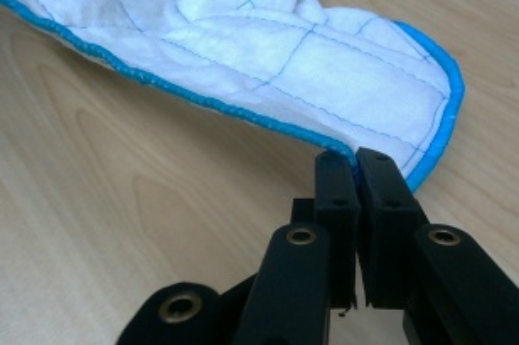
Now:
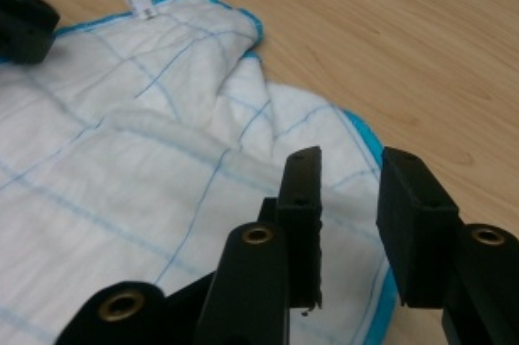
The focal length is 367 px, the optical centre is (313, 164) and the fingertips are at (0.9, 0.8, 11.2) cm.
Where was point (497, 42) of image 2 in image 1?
out of view
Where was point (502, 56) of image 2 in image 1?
out of view
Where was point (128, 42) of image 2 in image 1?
out of view
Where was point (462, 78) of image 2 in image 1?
[503, 21]
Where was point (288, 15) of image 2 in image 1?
out of view
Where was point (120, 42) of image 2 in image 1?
out of view
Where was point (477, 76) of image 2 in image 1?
[518, 21]
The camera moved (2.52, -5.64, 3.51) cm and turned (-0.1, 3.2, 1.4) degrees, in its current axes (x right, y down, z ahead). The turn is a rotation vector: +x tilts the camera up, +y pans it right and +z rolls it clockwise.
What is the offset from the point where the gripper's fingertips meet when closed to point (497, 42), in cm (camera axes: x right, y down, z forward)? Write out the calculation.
In image 1: out of view, so can't triangulate
Estimated depth ≈ 30.0 cm
Right of the camera ≈ 15.2 cm
Down from the camera ≈ -10.0 cm
Offset = (right, down, depth) - fingertips = (15.2, -10.0, 30.0) - (0.9, 0.8, 11.2) = (14.3, -10.8, 18.8) cm
Between the fingers? no
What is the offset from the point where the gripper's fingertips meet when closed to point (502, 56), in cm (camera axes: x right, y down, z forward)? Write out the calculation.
In image 1: out of view, so can't triangulate
Estimated depth ≈ 28.9 cm
Right of the camera ≈ 15.0 cm
Down from the camera ≈ -8.6 cm
Offset = (right, down, depth) - fingertips = (15.0, -8.6, 28.9) - (0.9, 0.8, 11.2) = (14.1, -9.4, 17.7) cm
Between the fingers? no
